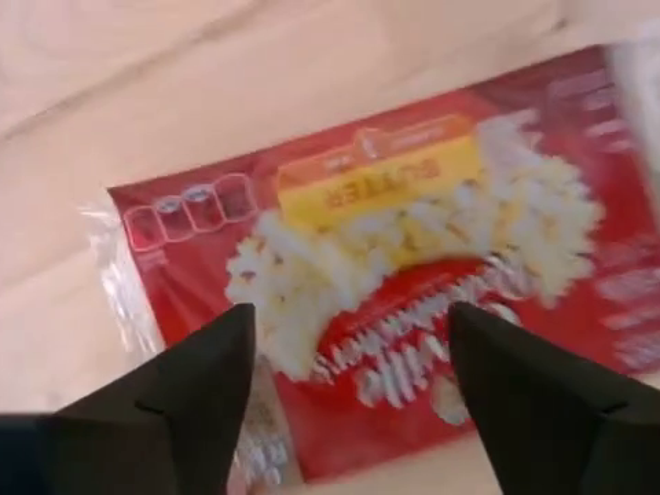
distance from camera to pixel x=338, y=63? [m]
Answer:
Around 0.149 m.
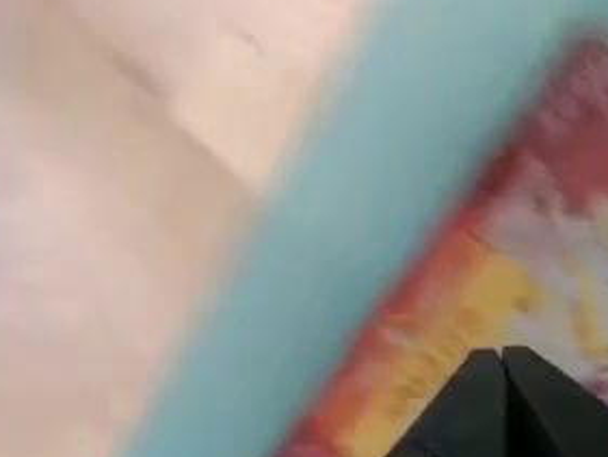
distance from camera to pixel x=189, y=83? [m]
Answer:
Around 0.245 m.
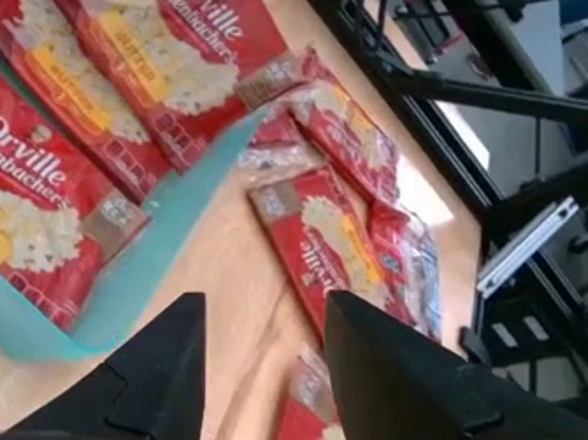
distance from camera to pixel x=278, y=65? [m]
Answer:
Around 0.346 m.
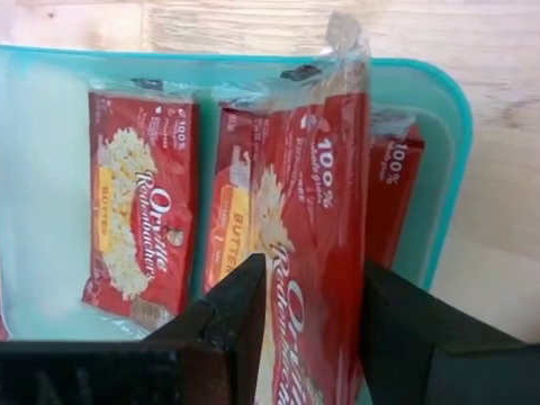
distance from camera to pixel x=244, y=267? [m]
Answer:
Around 0.093 m.
